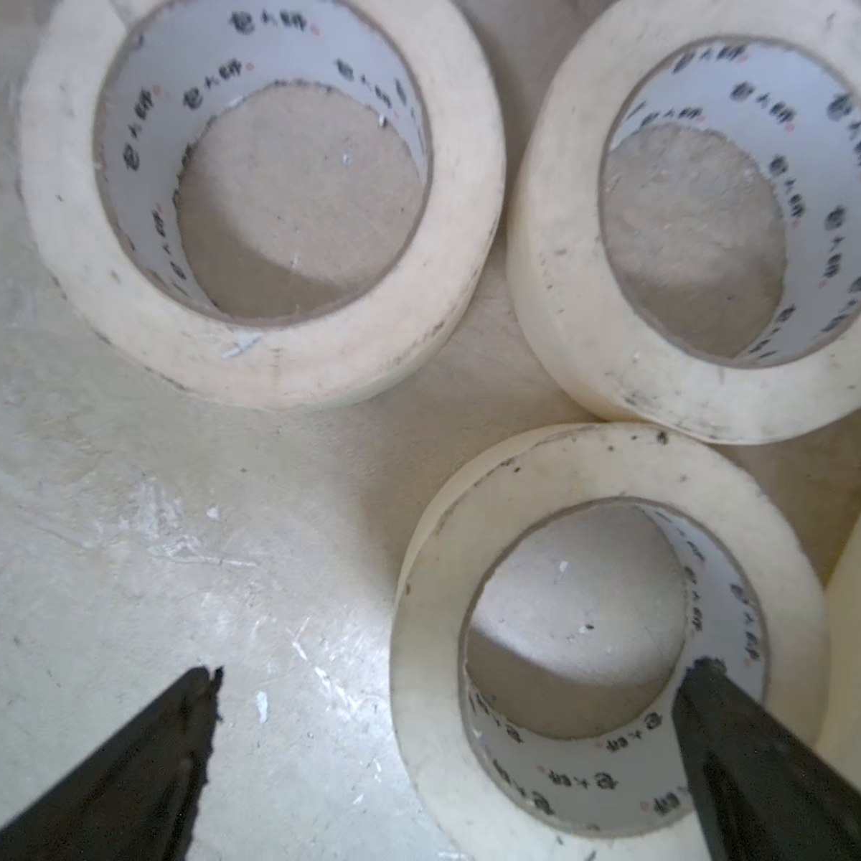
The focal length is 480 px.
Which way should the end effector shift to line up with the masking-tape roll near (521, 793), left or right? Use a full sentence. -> The lateral correction needed for the masking-tape roll near (521, 793) is to the right.
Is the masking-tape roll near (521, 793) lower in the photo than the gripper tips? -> Yes.
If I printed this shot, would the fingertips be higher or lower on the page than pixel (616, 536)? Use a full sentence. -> The fingertips are lower in the shot.
